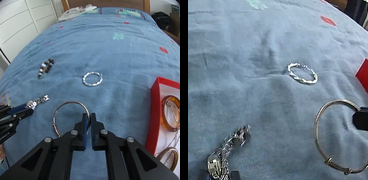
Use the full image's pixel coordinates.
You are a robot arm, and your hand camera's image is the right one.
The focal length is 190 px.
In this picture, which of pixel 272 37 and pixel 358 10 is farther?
pixel 358 10

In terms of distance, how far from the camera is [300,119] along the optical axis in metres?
0.183

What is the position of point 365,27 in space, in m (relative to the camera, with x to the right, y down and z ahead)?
(0.972, -0.677, 1.839)

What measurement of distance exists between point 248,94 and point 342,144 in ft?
0.348

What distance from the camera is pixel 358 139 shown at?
19.5 cm

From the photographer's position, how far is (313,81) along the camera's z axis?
0.755ft

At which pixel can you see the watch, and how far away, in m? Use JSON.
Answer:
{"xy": [219, 168], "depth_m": 0.111}

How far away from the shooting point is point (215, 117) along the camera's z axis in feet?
0.493

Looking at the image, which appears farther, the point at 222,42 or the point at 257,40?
the point at 257,40

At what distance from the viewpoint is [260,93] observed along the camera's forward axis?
188 mm

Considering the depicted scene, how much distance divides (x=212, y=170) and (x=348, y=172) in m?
0.120

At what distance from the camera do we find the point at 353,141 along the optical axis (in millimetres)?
190

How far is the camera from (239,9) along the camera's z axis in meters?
0.341

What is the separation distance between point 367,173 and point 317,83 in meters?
0.117

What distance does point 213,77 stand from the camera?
0.592ft

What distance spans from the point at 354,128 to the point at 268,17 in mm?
246

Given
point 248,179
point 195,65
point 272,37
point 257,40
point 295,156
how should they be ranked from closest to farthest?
point 248,179 → point 295,156 → point 195,65 → point 257,40 → point 272,37

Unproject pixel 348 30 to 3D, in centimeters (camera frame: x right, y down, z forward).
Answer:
(20.6, -16.7, 49.5)
